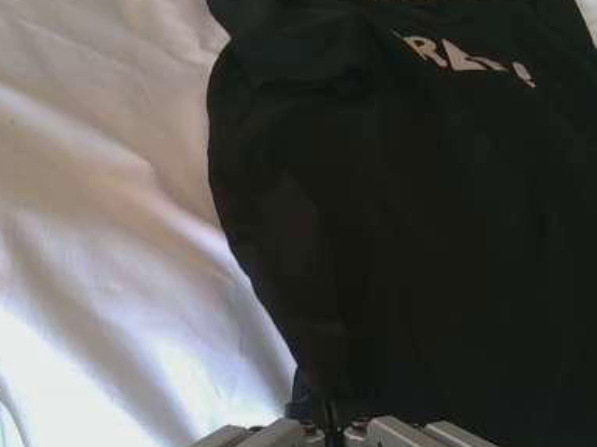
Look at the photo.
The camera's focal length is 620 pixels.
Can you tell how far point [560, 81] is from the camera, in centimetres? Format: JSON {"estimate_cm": 58.5}
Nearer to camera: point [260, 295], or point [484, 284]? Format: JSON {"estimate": "point [260, 295]"}
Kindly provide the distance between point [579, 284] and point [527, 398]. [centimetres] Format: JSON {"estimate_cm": 9.6}
